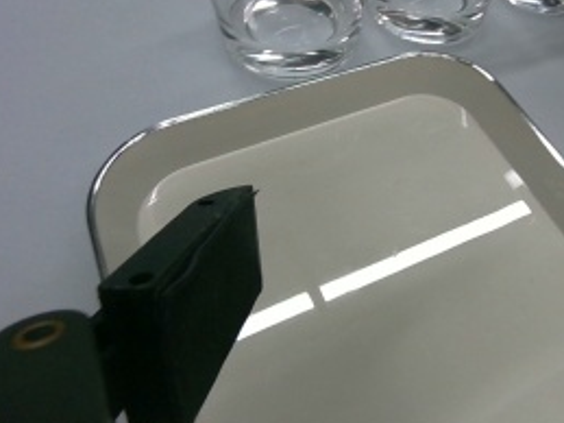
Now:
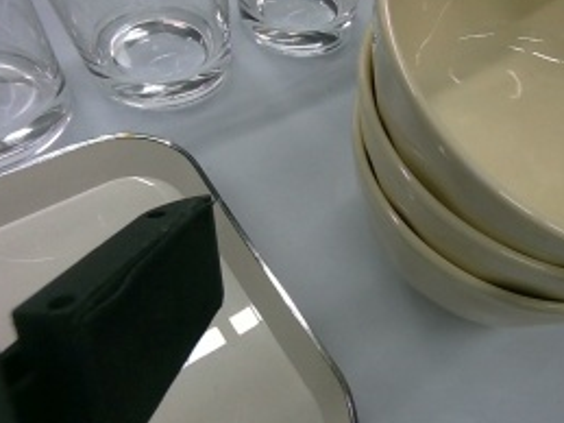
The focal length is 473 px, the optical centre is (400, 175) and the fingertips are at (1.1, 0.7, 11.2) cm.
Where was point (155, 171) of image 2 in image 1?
[447, 90]
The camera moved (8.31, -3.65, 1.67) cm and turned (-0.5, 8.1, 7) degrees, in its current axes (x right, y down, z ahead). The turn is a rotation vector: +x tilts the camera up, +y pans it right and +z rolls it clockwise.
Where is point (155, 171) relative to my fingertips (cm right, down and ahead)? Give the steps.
Match in image 1: (447, 90)
Lens distortion: small
Corrected for the turn = (447, 90) rotated by (0.5, -8.1, -7) degrees = (369, 85)
Shift in x = 369 - 155 = 214 px
Pixels from centre = 369 - 400 = -31 px
Depth = (focal length · move right - pixels from centre · move ahead) / shift = (473 · 8.31 - (-31) · 1.67) / 214 = (3930.63 - (-51.77)) / 214 = 3982.4 / 214 = 18.6 cm
Right of the camera = (x - centre x) · depth / focal length = (155 - 400) · 18.6 / 473 = -9.6 cm
Down from the camera = (y - centre y) · depth / focal length = (171 - 175) · 18.6 / 473 = -0.2 cm
Offset = (right, down, depth) - fingertips = (-9.6, -0.2, 18.6) - (1.1, 0.7, 11.2) = (-10.7, -0.9, 7.4) cm
Is that point where the fingertips would close? no
